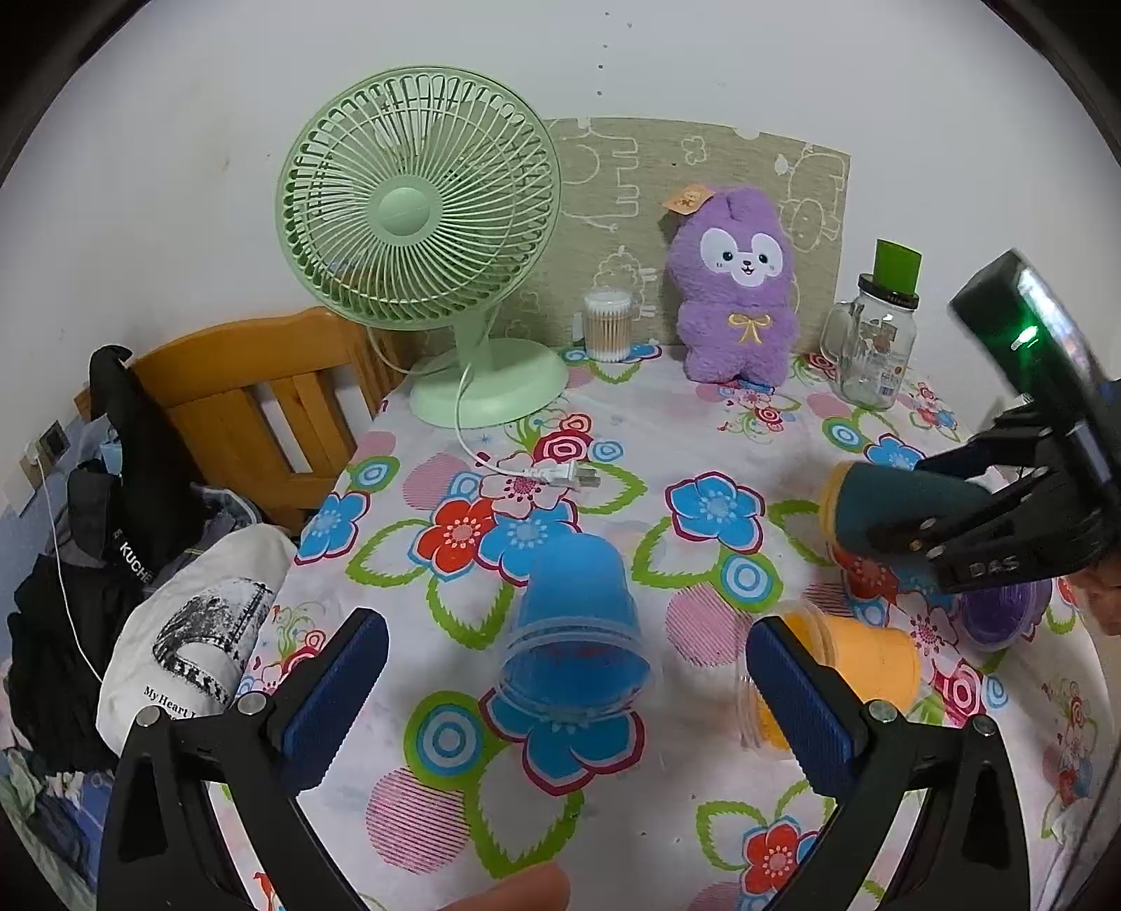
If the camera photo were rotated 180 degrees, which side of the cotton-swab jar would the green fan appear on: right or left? right
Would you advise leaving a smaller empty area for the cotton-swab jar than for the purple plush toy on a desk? yes
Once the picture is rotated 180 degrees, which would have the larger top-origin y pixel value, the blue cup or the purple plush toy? the purple plush toy
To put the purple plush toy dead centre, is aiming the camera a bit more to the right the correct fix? yes
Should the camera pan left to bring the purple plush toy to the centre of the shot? no
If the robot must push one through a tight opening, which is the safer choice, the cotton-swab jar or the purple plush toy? the cotton-swab jar
